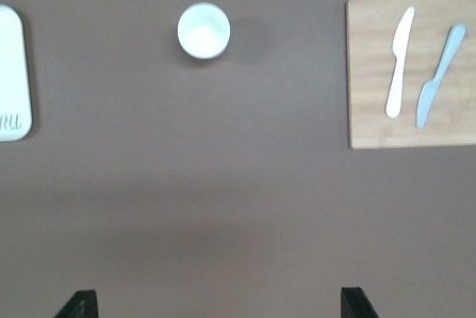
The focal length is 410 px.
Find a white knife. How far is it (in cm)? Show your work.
Pixel: (394, 101)
Endpoints: (391, 117), (405, 10)
Size in the image = √((405 - 391)² + (117 - 10)²) = 108 px
Real size ≈ 16.8 cm
Depth = focal length · real size / size in the image = 410 · 16.8 / 108 = 63.8 cm
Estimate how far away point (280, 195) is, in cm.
68.4
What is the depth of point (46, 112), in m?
0.689
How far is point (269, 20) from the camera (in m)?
0.666
